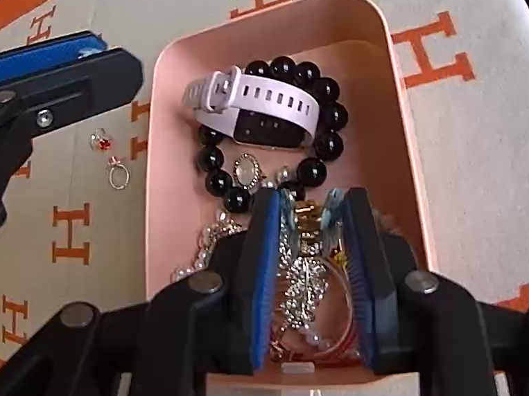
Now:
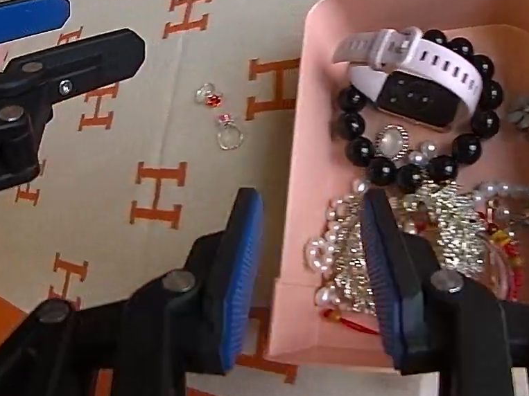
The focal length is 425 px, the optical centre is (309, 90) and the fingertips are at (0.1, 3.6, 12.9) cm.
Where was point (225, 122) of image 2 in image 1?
[114, 163]
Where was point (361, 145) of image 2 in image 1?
[218, 177]
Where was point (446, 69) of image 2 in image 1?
[279, 100]
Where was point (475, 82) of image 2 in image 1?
[311, 107]
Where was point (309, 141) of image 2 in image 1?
[166, 180]
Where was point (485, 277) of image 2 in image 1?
[333, 300]
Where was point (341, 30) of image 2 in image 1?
[190, 72]
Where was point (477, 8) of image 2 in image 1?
[313, 32]
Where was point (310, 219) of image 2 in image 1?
[175, 251]
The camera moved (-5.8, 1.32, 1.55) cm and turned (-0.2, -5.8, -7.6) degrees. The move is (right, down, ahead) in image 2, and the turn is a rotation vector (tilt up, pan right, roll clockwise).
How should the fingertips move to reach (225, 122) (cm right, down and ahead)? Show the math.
Same point in image 1: (114, 163)
Lens distortion: too large to triangulate
Depth by eye: about 26.6 cm
Right of the camera = (x - centre x) * depth / focal length = (225 - 309) * 26.6 / 425 = -5.3 cm
Down from the camera = (y - centre y) * depth / focal length = (122 - 90) * 26.6 / 425 = 2.0 cm
Offset = (right, down, depth) - fingertips = (-5.3, 2.0, 26.6) - (0.1, 3.6, 12.9) = (-5.4, -1.6, 13.7) cm
Would closing now pinch that exact spot? no
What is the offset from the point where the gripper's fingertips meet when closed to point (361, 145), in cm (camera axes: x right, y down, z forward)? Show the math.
Same point in image 1: (218, 177)
Lens distortion: small
Without the rotation = (218, 177) rotated by (0.2, 5.8, 7.6) degrees = (252, 164)
Parallax in x = 252 - 361 = -109 px
Pixels from centre = 252 - 309 = -57 px
Depth = (focal length * move right - pixels from centre * move ahead) / parallax = (425 * (-5.8) - (-57) * 1.55) / (-109) = (-2465 - (-88.35)) / (-109) = -2376.65 / (-109) = 21.8 cm
Right of the camera = (x - centre x) * depth / focal length = (361 - 309) * 21.8 / 425 = 2.7 cm
Down from the camera = (y - centre y) * depth / focal length = (145 - 90) * 21.8 / 425 = 2.8 cm
Offset = (right, down, depth) - fingertips = (2.7, 2.8, 21.8) - (0.1, 3.6, 12.9) = (2.6, -0.8, 8.9) cm
Would closing now pinch that exact spot? no
